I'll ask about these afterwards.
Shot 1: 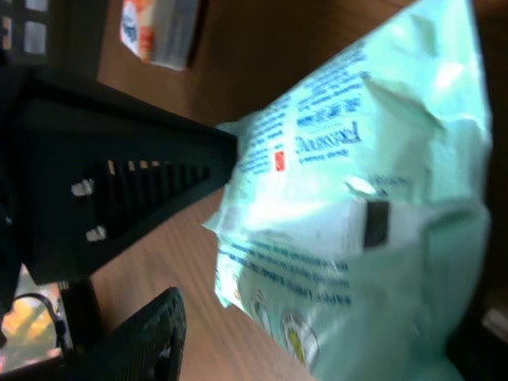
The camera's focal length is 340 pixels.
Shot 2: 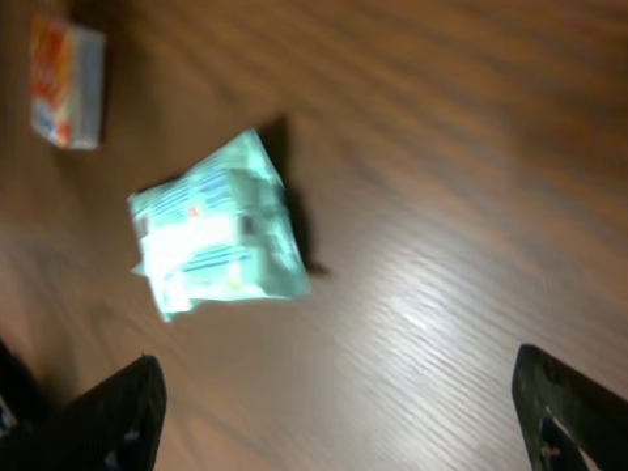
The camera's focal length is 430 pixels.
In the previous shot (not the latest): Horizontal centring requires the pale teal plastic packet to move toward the left.
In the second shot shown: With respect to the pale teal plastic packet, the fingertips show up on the right side of the frame.
